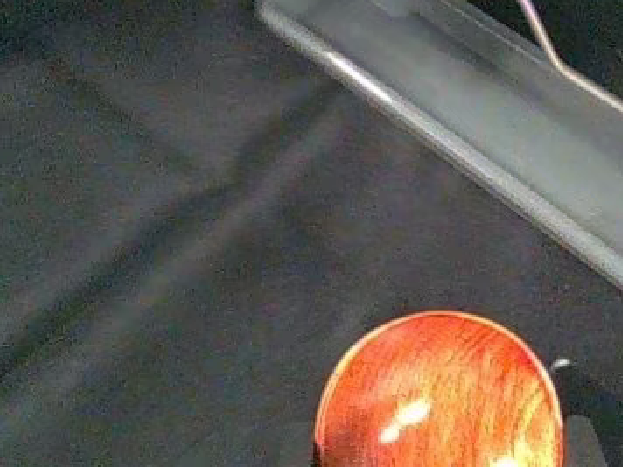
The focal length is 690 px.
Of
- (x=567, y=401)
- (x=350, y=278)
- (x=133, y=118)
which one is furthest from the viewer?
(x=133, y=118)

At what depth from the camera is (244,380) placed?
0.240 metres

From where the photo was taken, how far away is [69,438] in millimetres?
235

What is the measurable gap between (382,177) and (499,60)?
7.5 centimetres

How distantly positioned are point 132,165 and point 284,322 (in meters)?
0.090

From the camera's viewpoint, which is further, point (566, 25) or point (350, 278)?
point (566, 25)

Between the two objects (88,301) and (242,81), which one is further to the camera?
(242,81)

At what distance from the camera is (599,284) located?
247 millimetres

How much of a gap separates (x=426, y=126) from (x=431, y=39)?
50 millimetres

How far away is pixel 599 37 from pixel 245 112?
0.548 ft

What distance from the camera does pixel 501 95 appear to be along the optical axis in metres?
0.280

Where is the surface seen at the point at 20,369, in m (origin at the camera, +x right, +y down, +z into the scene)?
(-0.097, 0.046, 0.246)

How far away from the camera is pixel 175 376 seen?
0.242 metres

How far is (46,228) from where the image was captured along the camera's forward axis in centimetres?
27.0

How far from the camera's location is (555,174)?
263 millimetres

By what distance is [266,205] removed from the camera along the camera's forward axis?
0.270 m

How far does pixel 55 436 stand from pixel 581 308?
0.184 m

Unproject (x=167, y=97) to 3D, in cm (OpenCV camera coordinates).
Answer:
(-6.0, -5.7, 29.4)

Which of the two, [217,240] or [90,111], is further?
[90,111]

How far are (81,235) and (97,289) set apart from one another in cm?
2.4

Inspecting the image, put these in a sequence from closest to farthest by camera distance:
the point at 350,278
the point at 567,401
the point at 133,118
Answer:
the point at 567,401
the point at 350,278
the point at 133,118

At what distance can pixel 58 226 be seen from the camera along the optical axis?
0.885ft

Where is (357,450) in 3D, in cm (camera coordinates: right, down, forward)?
(1.3, 5.9, 19.0)
